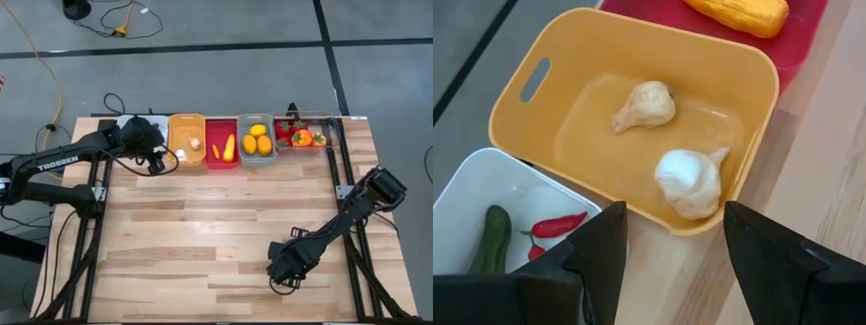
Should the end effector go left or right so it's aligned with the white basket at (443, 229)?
I'd say left.

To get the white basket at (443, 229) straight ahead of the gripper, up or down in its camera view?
Go down.

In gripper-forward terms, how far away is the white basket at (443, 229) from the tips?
Around 4.0in forward.

